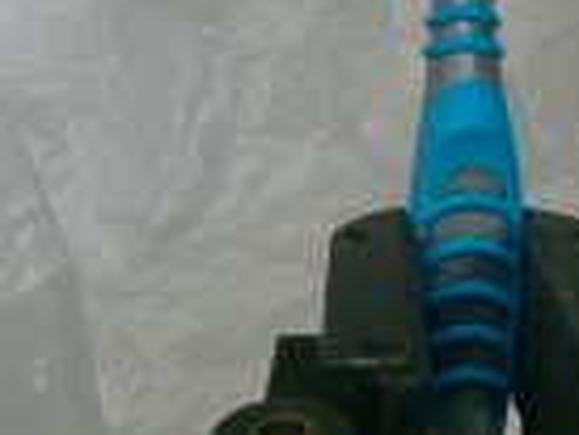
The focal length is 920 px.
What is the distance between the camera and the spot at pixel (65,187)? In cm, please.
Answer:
21.8
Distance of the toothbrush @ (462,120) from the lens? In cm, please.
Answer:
9.4
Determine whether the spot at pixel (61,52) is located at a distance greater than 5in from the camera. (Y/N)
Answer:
Y
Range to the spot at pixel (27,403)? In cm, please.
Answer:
20.3
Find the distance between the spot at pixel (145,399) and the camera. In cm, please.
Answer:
20.0
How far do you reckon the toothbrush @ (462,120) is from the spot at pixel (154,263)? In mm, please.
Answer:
127
